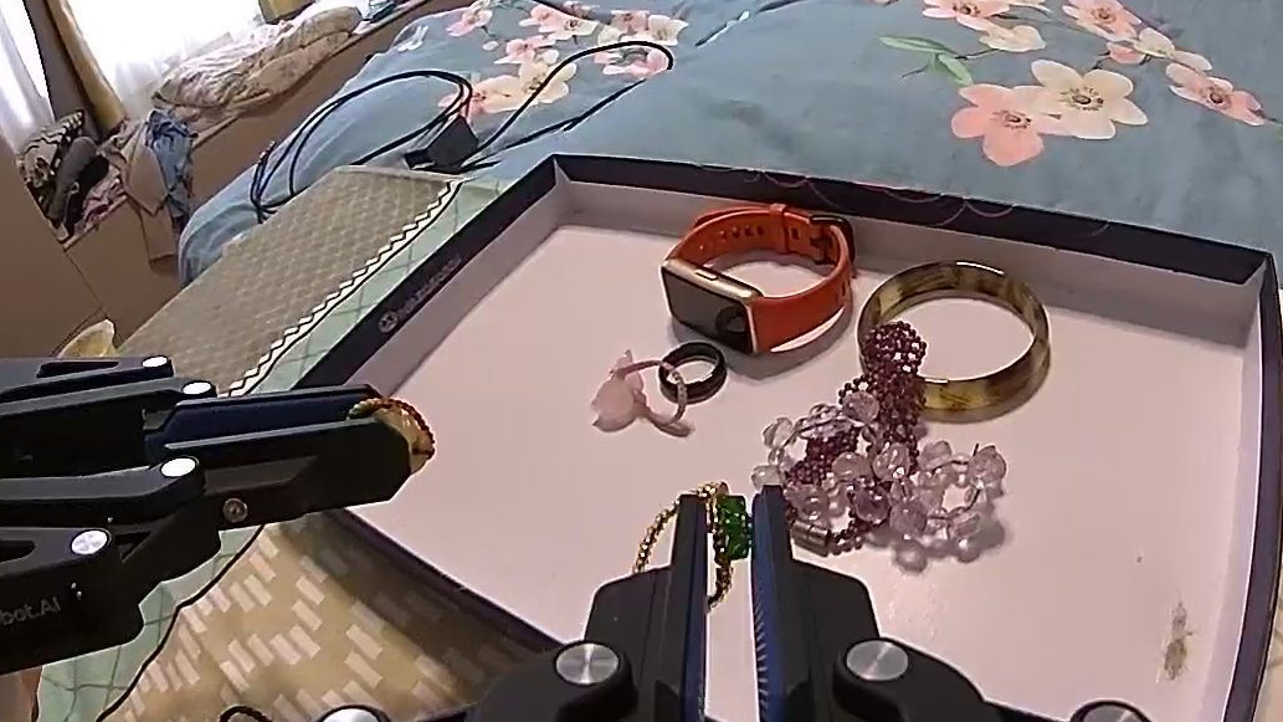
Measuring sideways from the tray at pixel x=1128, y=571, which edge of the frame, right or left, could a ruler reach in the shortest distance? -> Right.
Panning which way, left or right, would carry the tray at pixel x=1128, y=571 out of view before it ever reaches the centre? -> Left.
